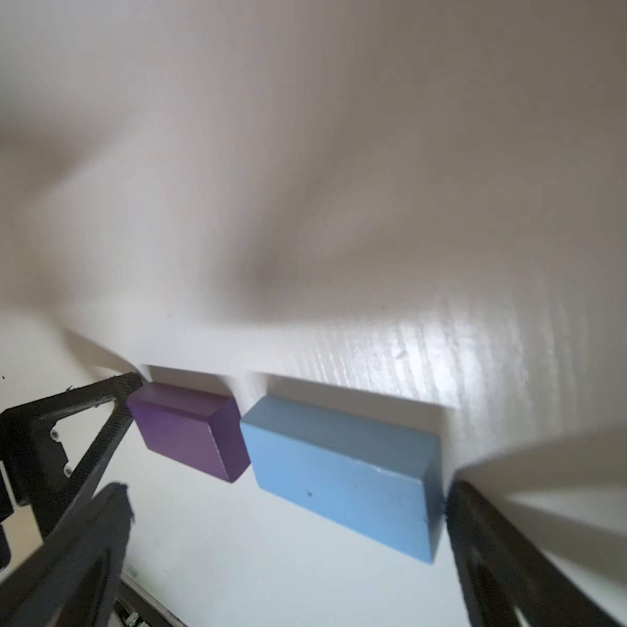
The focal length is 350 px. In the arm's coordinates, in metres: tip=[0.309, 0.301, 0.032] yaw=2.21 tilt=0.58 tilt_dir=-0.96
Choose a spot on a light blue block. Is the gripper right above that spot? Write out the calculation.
Light blue block: pixel (342, 477)
Going straight down, the gripper lands at: (304, 480)
Error right in the image: about 0.012 m
Error up in the image: about 0.009 m
Image right, in the arm's axes = (cos(yaw), sin(yaw)) = (cos(2.21), sin(2.21)) = (-0.597, 0.803)
Image up, in the arm's axes = (-sin(yaw), cos(yaw)) = (-0.803, -0.597)
Move = error right * image right + error up * image up = 0.012 * (-0.597, 0.803) + 0.009 * (-0.803, -0.597) = (-0.014, 0.004) m
New position = tip + move = (0.309, 0.301) + (-0.014, 0.004) = (0.295, 0.305) m
Distance to move = sqrt((-0.014)^2 + 0.004^2) = 0.015 m
Lined up (within 0.02 m)? 0.015 < 0.02, so yes
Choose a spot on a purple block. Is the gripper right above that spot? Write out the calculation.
Purple block: pixel (190, 429)
Going straight down, the gripper lands at: (304, 480)
Error right in the image: about -0.050 m
Error up in the image: about -0.008 m (measured parallel to the ground, though from here the point appears above the landing spot)
Image right, in the arm's axes = (cos(yaw), sin(yaw)) = (cos(2.21), sin(2.21)) = (-0.597, 0.803)
Image up, in the arm's axes = (-sin(yaw), cos(yaw)) = (-0.803, -0.597)
Move = error right * image right + error up * image up = -0.050 * (-0.597, 0.803) + (-0.008) * (-0.803, -0.597) = (0.036, -0.035) m
New position = tip + move = (0.309, 0.301) + (0.036, -0.035) = (0.345, 0.266) m
Distance to move = sqrt(0.036^2 + (-0.035)^2) = 0.050 m
Lined up (within 0.02 m)? 0.050 >= 0.02, so no
